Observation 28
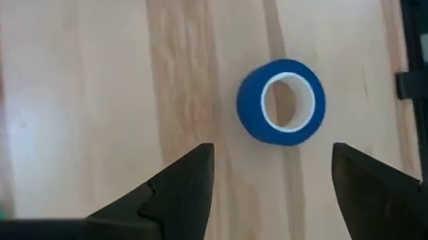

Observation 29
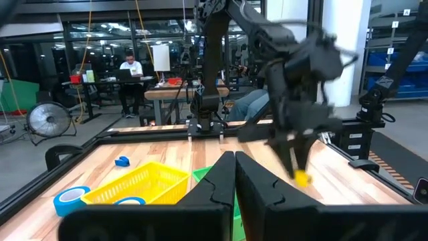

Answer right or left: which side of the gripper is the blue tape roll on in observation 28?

right

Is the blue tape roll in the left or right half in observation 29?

left

